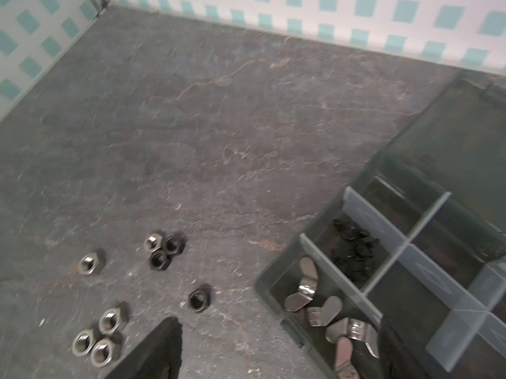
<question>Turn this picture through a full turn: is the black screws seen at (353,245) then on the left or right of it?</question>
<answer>right</answer>
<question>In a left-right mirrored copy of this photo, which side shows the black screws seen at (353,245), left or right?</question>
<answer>left</answer>
